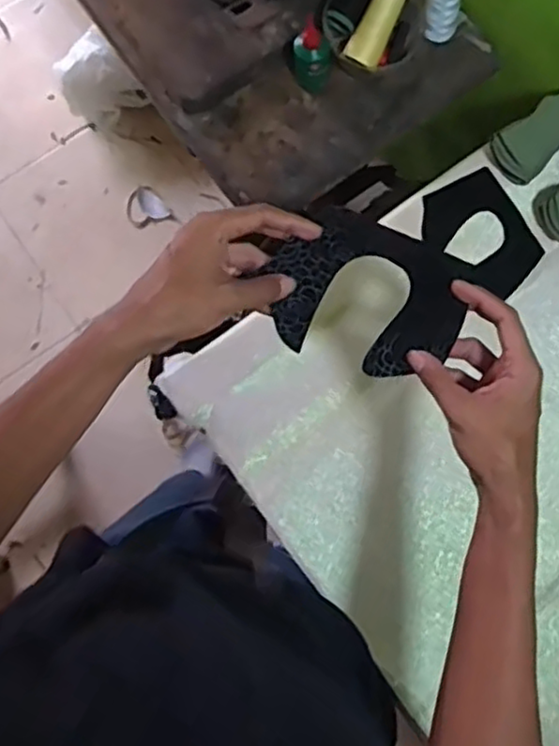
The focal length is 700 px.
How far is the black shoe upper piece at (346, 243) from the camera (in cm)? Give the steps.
Edge pixels: (251, 274), (447, 355)
True size ≈ 16.2 cm
Size in the image = √((447 - 251)² + (355 - 274)²) = 212 px
Depth = focal length · true size / size in the image = 700 · 16.2 / 212 = 53.5 cm
